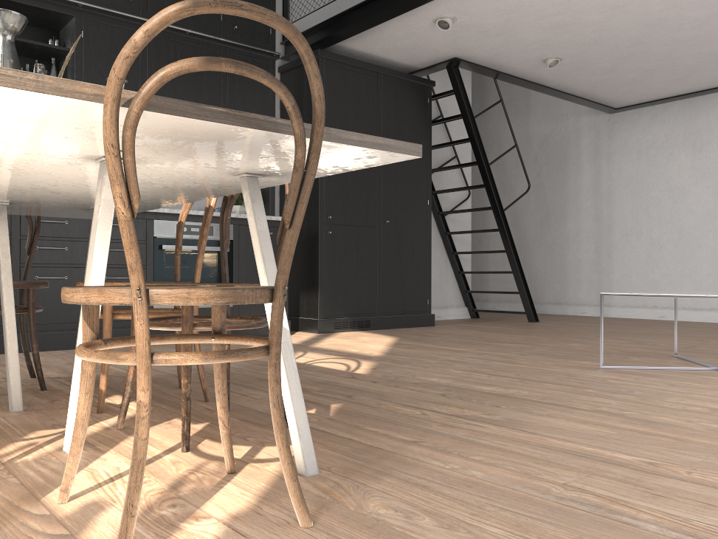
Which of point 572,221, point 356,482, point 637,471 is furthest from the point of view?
point 572,221

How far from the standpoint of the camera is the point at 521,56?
592 centimetres

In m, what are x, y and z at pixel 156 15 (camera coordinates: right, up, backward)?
(-0.31, 0.39, -1.01)

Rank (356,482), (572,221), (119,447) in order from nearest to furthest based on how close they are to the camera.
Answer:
(356,482) → (119,447) → (572,221)

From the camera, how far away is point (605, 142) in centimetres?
799

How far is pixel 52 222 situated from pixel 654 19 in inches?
182

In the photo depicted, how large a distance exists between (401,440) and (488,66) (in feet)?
16.5

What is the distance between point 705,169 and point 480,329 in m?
3.31

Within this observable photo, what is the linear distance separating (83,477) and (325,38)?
4.60 meters

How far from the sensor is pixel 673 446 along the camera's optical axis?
1841 millimetres

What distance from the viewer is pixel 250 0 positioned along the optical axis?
5.29 m

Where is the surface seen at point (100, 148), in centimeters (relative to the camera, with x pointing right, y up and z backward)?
(-56, 26, -142)

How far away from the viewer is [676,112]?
24.1 ft

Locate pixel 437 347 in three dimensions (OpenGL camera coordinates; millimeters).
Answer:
(527, -525, -4411)

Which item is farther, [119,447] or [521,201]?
[521,201]

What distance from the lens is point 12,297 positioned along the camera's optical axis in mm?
2381

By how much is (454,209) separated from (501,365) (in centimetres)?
402

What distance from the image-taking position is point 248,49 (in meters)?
5.25

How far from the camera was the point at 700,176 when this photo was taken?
7136 millimetres

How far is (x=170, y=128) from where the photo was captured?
1.23m

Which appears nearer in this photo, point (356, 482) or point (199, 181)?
point (356, 482)

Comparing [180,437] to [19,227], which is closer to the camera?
[180,437]

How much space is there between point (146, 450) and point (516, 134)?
28.1 ft
